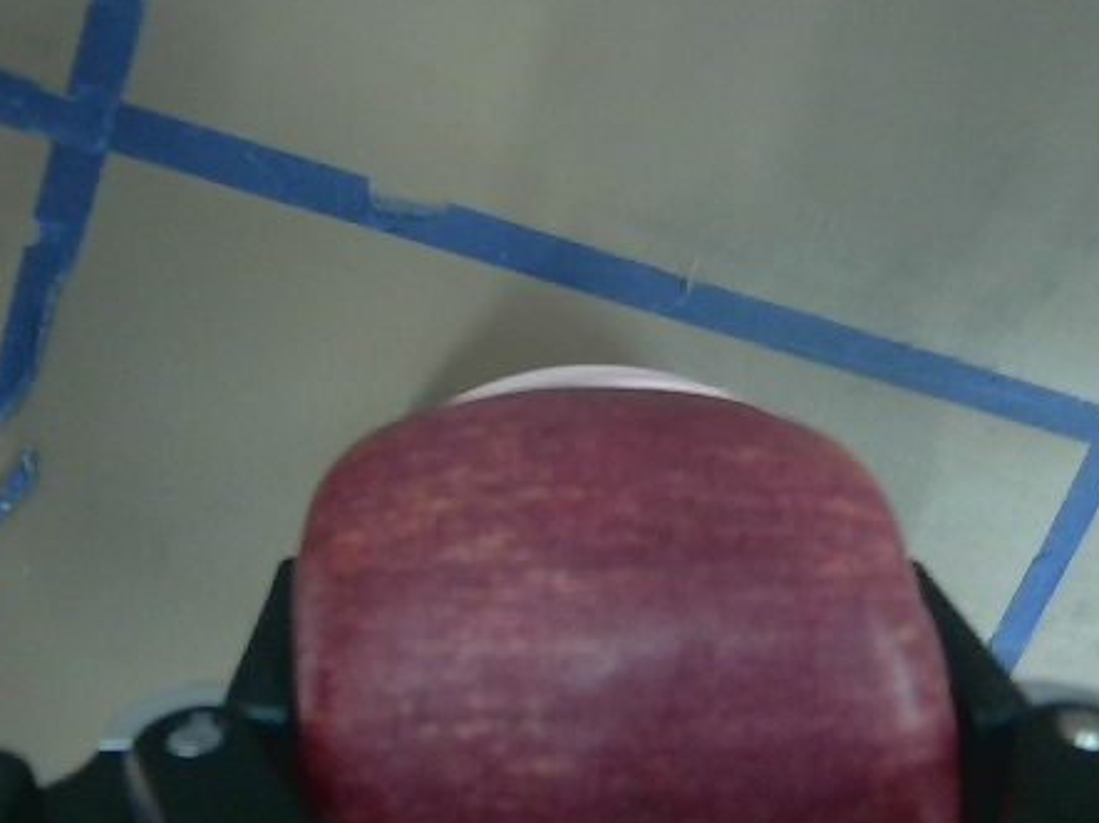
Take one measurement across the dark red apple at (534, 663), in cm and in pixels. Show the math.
Actual span ≈ 6.5 cm
Opposite edges: (298, 663), (941, 663)
Span in the image = 941 - 298 = 643 px
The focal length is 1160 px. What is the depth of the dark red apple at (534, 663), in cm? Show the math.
Depth = focal length × actual span / span in the image = 1160 × 6.5 / 643 = 11.7 cm
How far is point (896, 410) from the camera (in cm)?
26.9
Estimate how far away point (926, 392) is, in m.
0.269
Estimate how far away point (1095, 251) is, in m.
0.266
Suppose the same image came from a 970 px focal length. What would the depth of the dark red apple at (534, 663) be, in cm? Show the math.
Depth = focal length × actual span / span in the image = 970 × 6.5 / 643 = 9.8 cm
